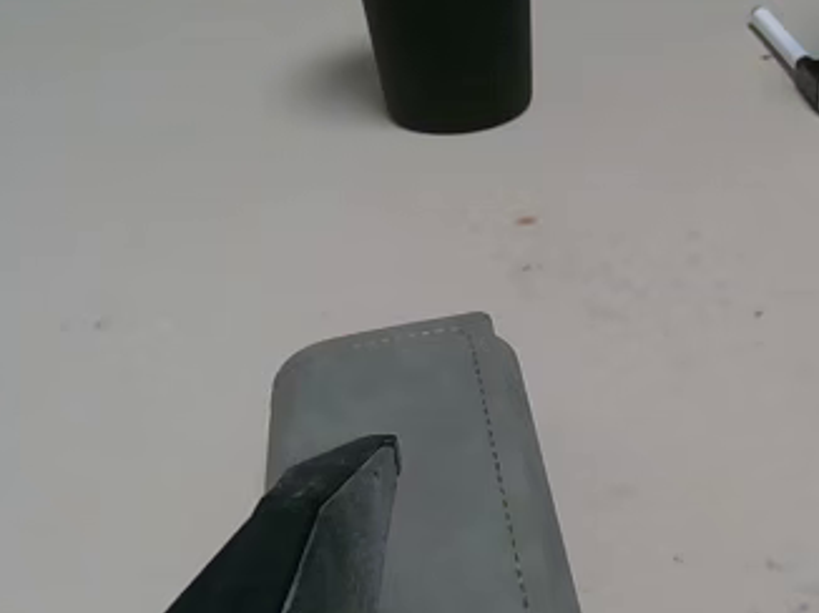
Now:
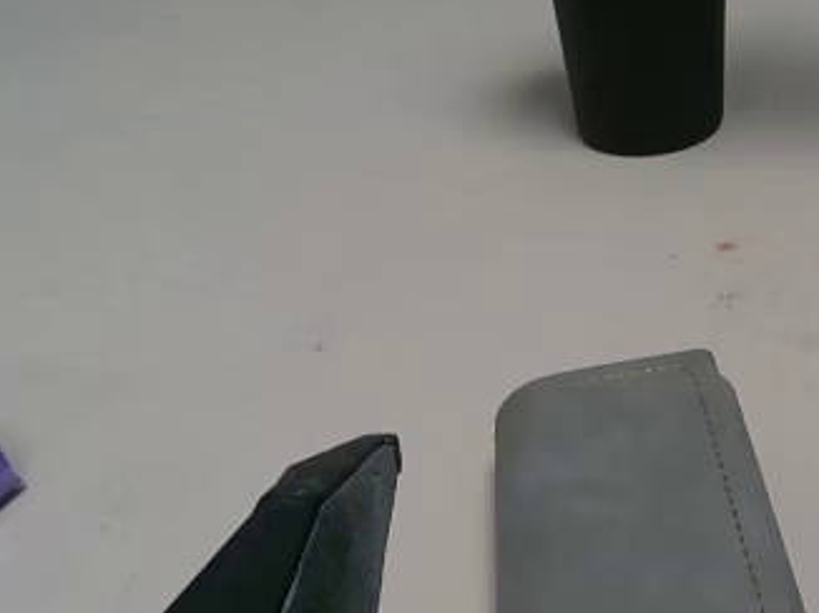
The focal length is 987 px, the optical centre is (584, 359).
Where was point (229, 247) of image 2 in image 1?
[9, 221]
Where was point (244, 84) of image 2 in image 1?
[38, 55]
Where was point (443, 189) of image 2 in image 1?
[244, 165]
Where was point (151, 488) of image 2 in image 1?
out of view
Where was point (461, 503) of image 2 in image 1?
[239, 473]
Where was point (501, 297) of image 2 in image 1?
[296, 271]
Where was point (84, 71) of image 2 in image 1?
out of view
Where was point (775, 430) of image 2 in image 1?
[559, 395]
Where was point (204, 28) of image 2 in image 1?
out of view
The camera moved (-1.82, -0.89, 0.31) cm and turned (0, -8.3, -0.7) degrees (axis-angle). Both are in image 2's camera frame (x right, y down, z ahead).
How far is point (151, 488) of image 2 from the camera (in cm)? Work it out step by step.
In image 1: out of view, so can't triangulate
Estimated depth ≈ 26.4 cm
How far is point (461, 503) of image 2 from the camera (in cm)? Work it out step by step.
In image 1: (239, 473)
Lens distortion: small
Corrected for the turn = (239, 473) rotated by (0, 8.3, 0.7) degrees = (391, 465)
Shift in x = 391 - 461 = -70 px
Pixels from centre = 391 - 584 = -193 px
Depth = (focal length × move right - pixels from centre × move ahead) / shift = (987 × (-1.82) - (-193) × 0.31) / (-70) = (-1796.34 - (-59.83)) / (-70) = -1736.51 / (-70) = 24.8 cm
